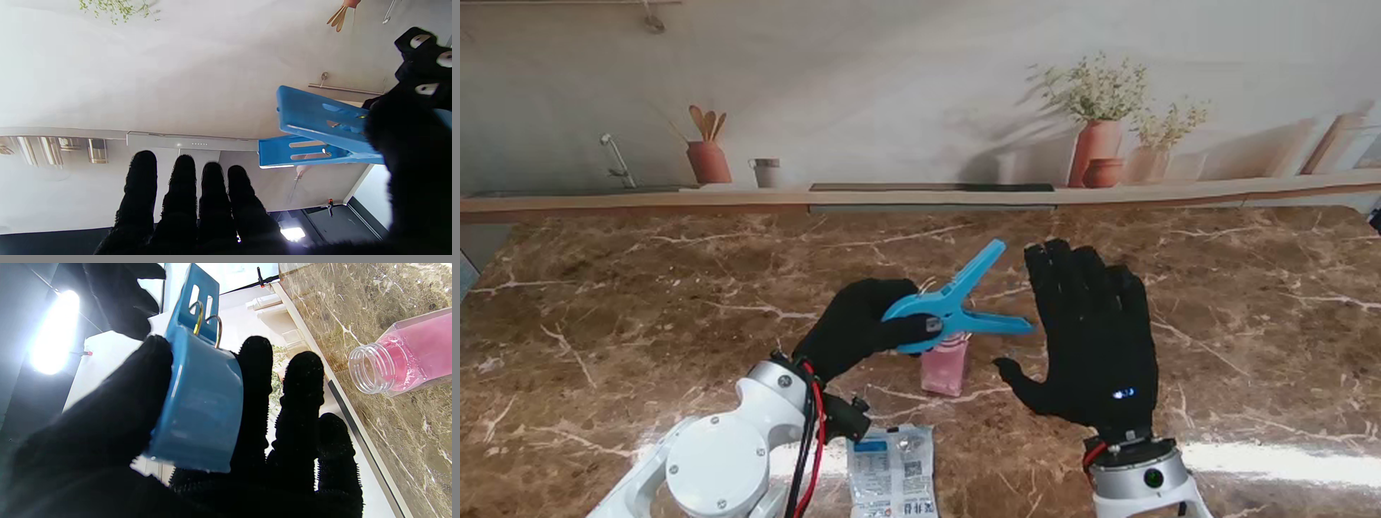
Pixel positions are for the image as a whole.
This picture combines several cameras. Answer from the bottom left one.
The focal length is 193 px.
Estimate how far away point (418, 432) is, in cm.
31.4
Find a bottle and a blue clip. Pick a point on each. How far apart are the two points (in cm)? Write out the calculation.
Bottle: pixel (399, 360), depth ≈ 16.5 cm
Blue clip: pixel (199, 398), depth ≈ 7.2 cm
Gap across the image ≈ 16.1 cm
Depth gap = 16.5 - 7.2 = 9.3 cm
Total distance = √(gap across the image² + depth gap²) = √(16.1² + 9.3²) = 18.6 cm
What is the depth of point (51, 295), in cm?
246.2
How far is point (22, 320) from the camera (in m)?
2.21
